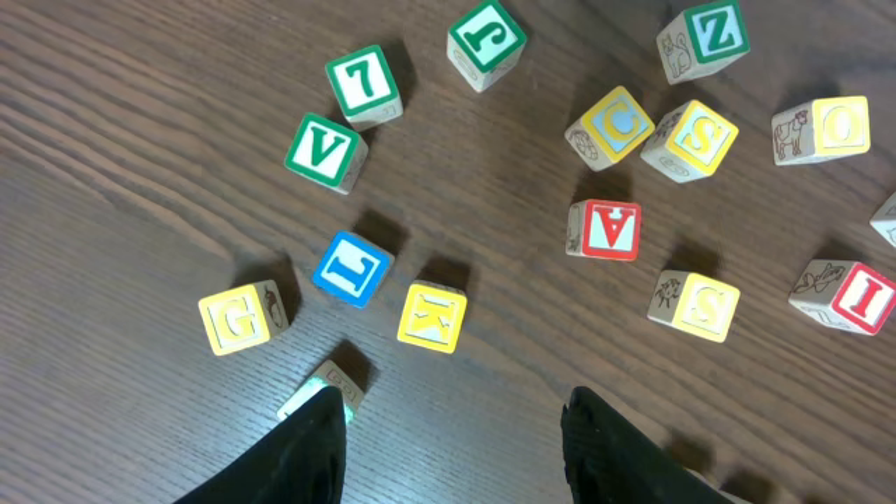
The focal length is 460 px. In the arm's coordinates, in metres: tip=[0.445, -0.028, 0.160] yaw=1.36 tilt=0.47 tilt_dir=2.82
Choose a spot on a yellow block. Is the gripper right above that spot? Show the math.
Yellow block: pixel (434, 303)
Spot straight below the gripper: (433, 322)
Gap right in the image ≈ 0.000 m
Gap up in the image ≈ 0.009 m
Image right, in the arm's axes = (cos(yaw), sin(yaw)) = (cos(1.36), sin(1.36)) = (0.209, 0.978)
Image up, in the arm's axes = (-sin(yaw), cos(yaw)) = (-0.978, 0.209)
Move = gap right * image right + gap up * image up = 0.000 * (0.209, 0.978) + 0.009 * (-0.978, 0.209) = (-0.009, 0.002) m
New position = tip + move = (0.445, -0.028) + (-0.009, 0.002) = (0.436, -0.026) m
Length of the move = sqrt((-0.009)^2 + 0.002^2) = 0.009 m
Lined up (within 0.02 m)? 0.009 < 0.02, so yes
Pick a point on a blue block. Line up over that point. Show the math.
Blue block: pixel (356, 263)
Spot straight below the gripper: (433, 322)
Gap right in the image ≈ -0.040 m
Gap up in the image ≈ 0.029 m
Image right, in the arm's axes = (cos(yaw), sin(yaw)) = (cos(1.36), sin(1.36)) = (0.209, 0.978)
Image up, in the arm's axes = (-sin(yaw), cos(yaw)) = (-0.978, 0.209)
Move = gap right * image right + gap up * image up = -0.040 * (0.209, 0.978) + 0.029 * (-0.978, 0.209) = (-0.037, -0.033) m
New position = tip + move = (0.445, -0.028) + (-0.037, -0.033) = (0.408, -0.061) m
Length of the move = sqrt((-0.037)^2 + (-0.033)^2) = 0.050 m
Lined up to begin with (within 0.02 m)? 0.050 >= 0.02, so no
